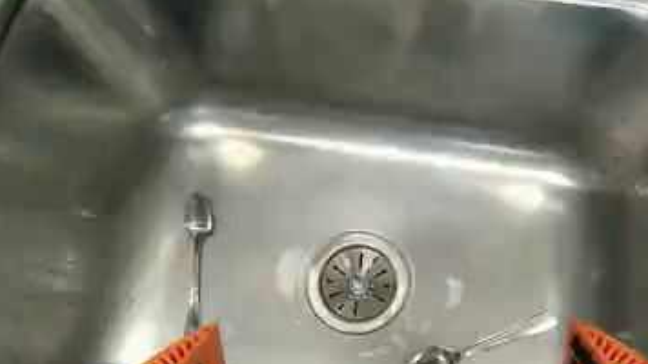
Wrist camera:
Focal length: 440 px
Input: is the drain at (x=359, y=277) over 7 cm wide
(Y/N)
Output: Y
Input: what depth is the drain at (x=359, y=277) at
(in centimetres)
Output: 48.4 cm
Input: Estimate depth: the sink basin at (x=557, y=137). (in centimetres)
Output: 46.0 cm
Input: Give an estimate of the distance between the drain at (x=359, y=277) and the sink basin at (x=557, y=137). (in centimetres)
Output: 26.1 cm
